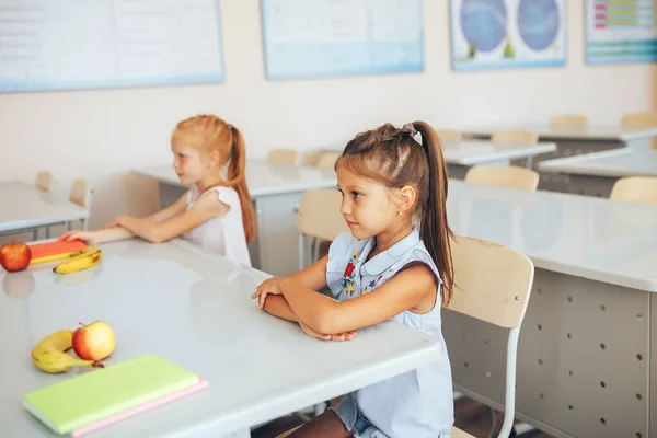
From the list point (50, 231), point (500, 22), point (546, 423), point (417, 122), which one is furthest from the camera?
point (500, 22)

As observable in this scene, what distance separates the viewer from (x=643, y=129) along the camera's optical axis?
182 inches

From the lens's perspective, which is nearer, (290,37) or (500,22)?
(290,37)

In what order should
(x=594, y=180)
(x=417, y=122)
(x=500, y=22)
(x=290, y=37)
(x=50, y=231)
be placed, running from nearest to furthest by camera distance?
(x=417, y=122), (x=594, y=180), (x=50, y=231), (x=290, y=37), (x=500, y=22)

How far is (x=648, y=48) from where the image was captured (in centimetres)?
707

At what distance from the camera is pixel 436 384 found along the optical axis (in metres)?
1.31

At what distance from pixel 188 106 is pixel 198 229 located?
2384 mm

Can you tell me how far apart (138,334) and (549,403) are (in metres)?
1.15

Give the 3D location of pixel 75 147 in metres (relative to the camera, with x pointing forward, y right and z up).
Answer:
(4.12, -1.50, 0.42)

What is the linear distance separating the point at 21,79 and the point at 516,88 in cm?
402

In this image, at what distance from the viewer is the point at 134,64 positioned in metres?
4.23

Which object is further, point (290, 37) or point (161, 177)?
point (290, 37)

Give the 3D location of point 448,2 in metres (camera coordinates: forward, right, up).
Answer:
(5.53, 0.95, 1.71)

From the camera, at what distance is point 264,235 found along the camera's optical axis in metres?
3.13

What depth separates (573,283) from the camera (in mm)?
1764

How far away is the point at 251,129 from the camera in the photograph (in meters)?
4.70

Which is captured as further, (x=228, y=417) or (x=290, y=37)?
(x=290, y=37)

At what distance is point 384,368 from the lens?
1033 mm

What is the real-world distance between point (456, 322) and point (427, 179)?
854 mm

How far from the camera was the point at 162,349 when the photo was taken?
114 cm

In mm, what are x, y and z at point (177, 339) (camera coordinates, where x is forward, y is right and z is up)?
(1177, -254, -204)

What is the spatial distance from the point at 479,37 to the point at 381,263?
4806 millimetres

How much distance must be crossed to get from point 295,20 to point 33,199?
233 cm
